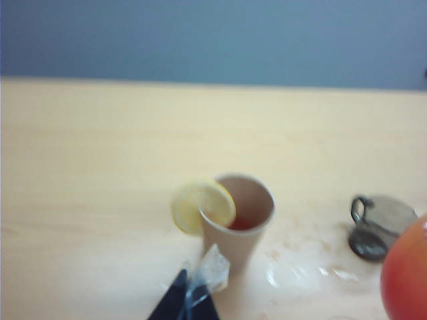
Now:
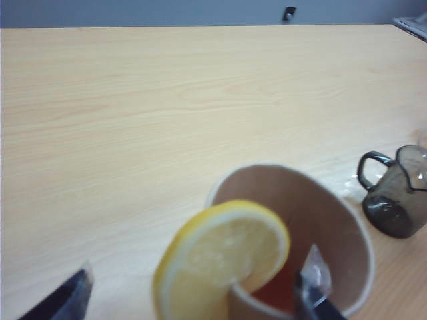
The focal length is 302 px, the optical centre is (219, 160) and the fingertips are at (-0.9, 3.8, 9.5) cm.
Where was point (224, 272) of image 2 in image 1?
[198, 205]
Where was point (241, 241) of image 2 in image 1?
[207, 196]
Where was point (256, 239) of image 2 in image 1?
[215, 197]
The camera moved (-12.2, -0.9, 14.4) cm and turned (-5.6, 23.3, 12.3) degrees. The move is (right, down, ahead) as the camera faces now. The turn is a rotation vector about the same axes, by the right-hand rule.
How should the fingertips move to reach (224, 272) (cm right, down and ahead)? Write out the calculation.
Same point in image 1: (198, 205)
Lens distortion: small
With the camera's turn undone = (198, 205) rotated by (5.6, -23.3, -12.3) degrees = (74, 196)
Disparity in x = 74 - 224 = -150 px
Pixels from centre = 74 - 219 = -145 px
Depth = (focal length · move right - pixels from centre · move ahead) / disparity = (302 · (-12.2) - (-145) · 14.4) / (-150) = (-3684.4 - (-2088)) / (-150) = -1596.4 / (-150) = 10.6 cm
Right of the camera = (x - centre x) · depth / focal length = (224 - 219) · 10.6 / 302 = 0.2 cm
Down from the camera = (y - centre y) · depth / focal length = (272 - 160) · 10.6 / 302 = 3.9 cm
Offset = (right, down, depth) - fingertips = (0.2, 3.9, 10.6) - (-0.9, 3.8, 9.5) = (1.1, 0.1, 1.1) cm
Would the fingertips close on that exact spot? maybe
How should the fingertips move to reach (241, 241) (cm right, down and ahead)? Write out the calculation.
Same point in image 1: (207, 196)
Lens distortion: small
With the camera's turn undone = (207, 196) rotated by (5.6, -23.3, -12.3) degrees = (82, 184)
Disparity in x = 82 - 241 = -159 px
Pixels from centre = 82 - 219 = -137 px
Depth = (focal length · move right - pixels from centre · move ahead) / disparity = (302 · (-12.2) - (-137) · 14.4) / (-159) = (-3684.4 - (-1972.8)) / (-159) = -1711.6 / (-159) = 10.8 cm
Right of the camera = (x - centre x) · depth / focal length = (241 - 219) · 10.8 / 302 = 0.8 cm
Down from the camera = (y - centre y) · depth / focal length = (241 - 160) · 10.8 / 302 = 2.9 cm
Offset = (right, down, depth) - fingertips = (0.8, 2.9, 10.8) - (-0.9, 3.8, 9.5) = (1.7, -0.9, 1.3) cm
Would the fingertips close on that exact spot? no
